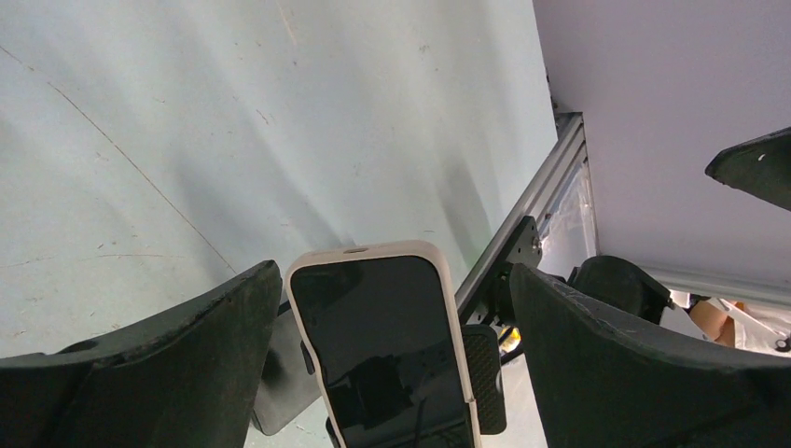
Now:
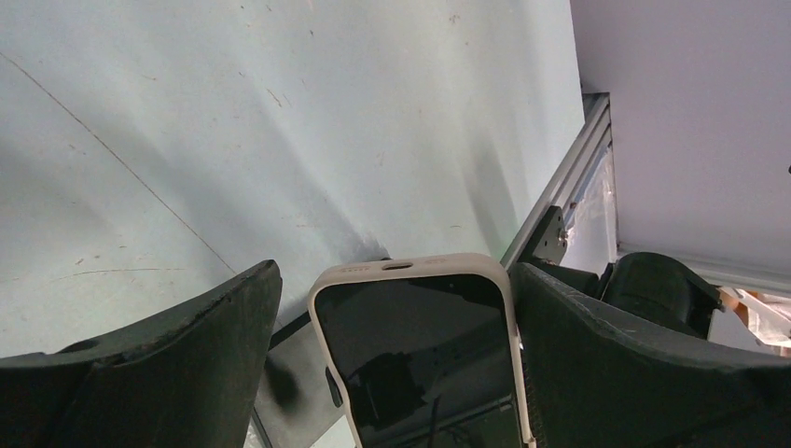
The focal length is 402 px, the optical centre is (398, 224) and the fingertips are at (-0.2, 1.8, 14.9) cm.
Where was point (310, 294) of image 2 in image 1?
[286, 276]
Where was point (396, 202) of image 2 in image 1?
[372, 207]
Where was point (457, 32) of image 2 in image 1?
[427, 59]
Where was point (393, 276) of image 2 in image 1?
[351, 258]
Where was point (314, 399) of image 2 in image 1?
[295, 377]
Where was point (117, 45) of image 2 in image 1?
[135, 75]
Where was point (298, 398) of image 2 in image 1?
[280, 375]
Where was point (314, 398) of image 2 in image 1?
[295, 376]
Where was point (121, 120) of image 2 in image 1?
[137, 134]
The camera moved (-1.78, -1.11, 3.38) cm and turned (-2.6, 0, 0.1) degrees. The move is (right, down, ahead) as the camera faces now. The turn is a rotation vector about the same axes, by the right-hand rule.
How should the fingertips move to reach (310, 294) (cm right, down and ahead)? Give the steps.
Match in image 1: (286, 276)
Lens distortion: small
Corrected for the turn = (286, 276) rotated by (2.6, 0, -0.1) degrees = (287, 258)
Disparity in y = 258 - 294 = -36 px
Pixels from centre = 258 - 224 = 34 px
Depth = (focal length * move down - pixels from centre * move ahead) / disparity = (402 * (-1.11) - 34 * 3.38) / (-36) = (-446.22 - 114.92) / (-36) = -561.14 / (-36) = 15.6 cm
Right of the camera = (x - centre x) * depth / focal length = (310 - 398) * 15.6 / 402 = -3.4 cm
Down from the camera = (y - centre y) * depth / focal length = (294 - 224) * 15.6 / 402 = 2.7 cm
From the fingertips = (right, down, depth) - fingertips = (-3.4, 2.7, 15.6) - (-0.2, 1.8, 14.9) = (-3.2, 0.9, 0.7) cm
Is that point where the fingertips would close? maybe
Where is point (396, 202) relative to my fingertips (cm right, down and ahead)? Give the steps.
Match in image 1: (372, 207)
Lens distortion: small
Corrected for the turn = (372, 207) rotated by (2.6, 0, -0.1) degrees = (372, 189)
Disparity in x = 372 - 396 = -24 px
Pixels from centre = 372 - 398 = -26 px
Depth = (focal length * move right - pixels from centre * move ahead) / disparity = (402 * (-1.78) - (-26) * 3.38) / (-24) = (-715.56 - (-87.88)) / (-24) = -627.68 / (-24) = 26.2 cm
Right of the camera = (x - centre x) * depth / focal length = (396 - 398) * 26.2 / 402 = -0.1 cm
Down from the camera = (y - centre y) * depth / focal length = (202 - 224) * 26.2 / 402 = -1.4 cm
From the fingertips = (right, down, depth) - fingertips = (-0.1, -1.4, 26.2) - (-0.2, 1.8, 14.9) = (0.1, -3.2, 11.3) cm
Is that point where the fingertips would close? no
